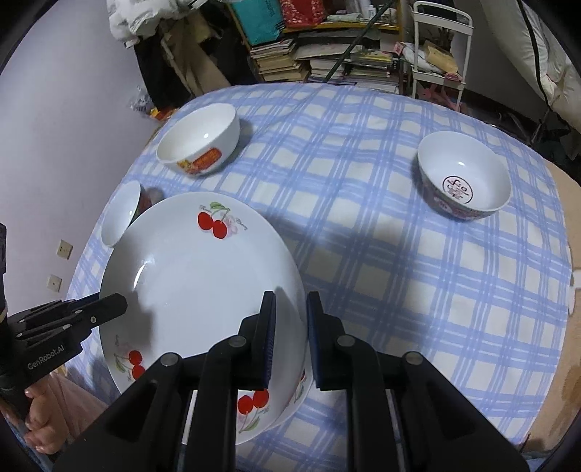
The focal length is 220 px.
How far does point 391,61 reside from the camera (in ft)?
2.04

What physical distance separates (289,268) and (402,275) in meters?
0.13

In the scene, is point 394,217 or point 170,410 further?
point 394,217

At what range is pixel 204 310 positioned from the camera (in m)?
0.15

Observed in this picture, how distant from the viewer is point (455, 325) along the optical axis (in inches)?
6.19

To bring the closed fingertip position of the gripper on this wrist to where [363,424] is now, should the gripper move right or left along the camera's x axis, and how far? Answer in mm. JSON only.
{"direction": "right", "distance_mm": 17}

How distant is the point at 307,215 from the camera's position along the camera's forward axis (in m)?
0.24

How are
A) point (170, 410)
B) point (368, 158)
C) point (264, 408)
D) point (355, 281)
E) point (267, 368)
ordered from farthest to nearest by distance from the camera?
point (368, 158) > point (355, 281) > point (264, 408) > point (267, 368) > point (170, 410)

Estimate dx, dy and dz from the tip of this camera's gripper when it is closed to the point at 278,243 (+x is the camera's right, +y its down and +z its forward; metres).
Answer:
(-0.008, -0.035, 0.003)

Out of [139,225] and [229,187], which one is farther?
[229,187]

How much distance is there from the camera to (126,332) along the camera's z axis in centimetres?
14.7

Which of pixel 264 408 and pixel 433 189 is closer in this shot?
pixel 264 408

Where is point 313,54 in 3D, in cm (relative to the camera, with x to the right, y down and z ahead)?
(10.1, -80.7, 71.6)

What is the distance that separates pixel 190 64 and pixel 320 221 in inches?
43.11

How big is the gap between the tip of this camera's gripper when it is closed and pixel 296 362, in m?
0.04

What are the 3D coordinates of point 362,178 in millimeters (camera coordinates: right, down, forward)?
(82, -70, 237)

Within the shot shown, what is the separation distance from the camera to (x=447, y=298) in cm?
17.0

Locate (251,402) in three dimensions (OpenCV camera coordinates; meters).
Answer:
(-0.024, 0.100, 0.112)

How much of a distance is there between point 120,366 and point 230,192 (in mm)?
232

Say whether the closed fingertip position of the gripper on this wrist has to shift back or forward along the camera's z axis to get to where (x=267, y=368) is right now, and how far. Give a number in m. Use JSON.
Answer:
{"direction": "back", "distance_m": 0.059}

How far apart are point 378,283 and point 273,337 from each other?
0.440 ft

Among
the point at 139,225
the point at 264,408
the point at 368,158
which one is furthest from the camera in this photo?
the point at 368,158

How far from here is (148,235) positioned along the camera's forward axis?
165 mm

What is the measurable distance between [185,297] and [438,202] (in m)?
0.24

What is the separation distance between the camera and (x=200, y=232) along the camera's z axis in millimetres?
165

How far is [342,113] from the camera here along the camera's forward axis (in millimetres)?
297

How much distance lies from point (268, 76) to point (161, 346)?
1138mm
